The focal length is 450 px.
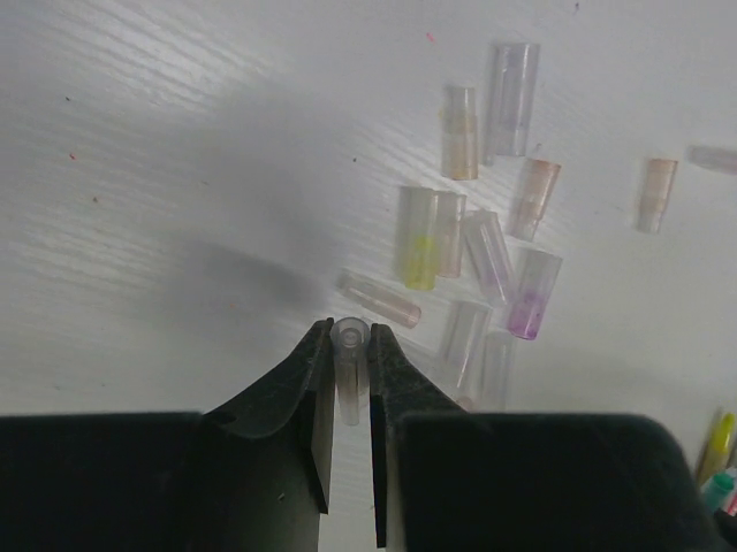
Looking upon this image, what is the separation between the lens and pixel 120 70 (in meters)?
0.134

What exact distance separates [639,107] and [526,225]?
0.068 metres

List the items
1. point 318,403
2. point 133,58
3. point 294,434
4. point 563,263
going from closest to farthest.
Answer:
point 294,434
point 318,403
point 133,58
point 563,263

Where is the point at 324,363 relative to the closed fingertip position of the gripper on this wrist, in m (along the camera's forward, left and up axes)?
(-0.042, 0.005, -0.003)

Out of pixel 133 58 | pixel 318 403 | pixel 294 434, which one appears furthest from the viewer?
pixel 133 58

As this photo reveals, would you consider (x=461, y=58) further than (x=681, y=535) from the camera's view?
Yes

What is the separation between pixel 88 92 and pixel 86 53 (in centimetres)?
1.1

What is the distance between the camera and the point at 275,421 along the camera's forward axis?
7.1cm

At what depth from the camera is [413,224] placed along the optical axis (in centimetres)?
17.6

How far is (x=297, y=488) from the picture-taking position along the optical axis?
7.1cm

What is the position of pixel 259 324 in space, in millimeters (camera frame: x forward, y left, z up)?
(172, 43, -16)

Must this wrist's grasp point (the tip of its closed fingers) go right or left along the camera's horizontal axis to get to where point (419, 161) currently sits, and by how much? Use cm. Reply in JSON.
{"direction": "right", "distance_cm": 2.4}

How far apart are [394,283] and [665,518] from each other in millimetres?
154

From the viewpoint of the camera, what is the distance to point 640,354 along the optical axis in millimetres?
235

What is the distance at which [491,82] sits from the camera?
167 mm

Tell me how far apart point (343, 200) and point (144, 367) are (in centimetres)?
9.6

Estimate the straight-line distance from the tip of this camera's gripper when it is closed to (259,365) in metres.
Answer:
0.050

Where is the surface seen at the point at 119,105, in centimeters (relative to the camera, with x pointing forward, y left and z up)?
(13.7, 7.8, 5.4)

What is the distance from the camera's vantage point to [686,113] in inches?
7.67

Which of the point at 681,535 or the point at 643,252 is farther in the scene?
the point at 643,252

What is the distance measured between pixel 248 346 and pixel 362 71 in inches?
4.26

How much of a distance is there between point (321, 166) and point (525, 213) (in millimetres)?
88

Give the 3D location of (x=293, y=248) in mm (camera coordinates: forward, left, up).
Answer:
(166, 29, 12)

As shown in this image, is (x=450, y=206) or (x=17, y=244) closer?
(x=17, y=244)

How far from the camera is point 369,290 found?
18.0cm

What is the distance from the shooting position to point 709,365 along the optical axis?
0.253 meters

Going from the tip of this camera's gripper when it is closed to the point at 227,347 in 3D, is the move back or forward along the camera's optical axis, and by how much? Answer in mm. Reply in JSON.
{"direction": "forward", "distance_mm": 22}
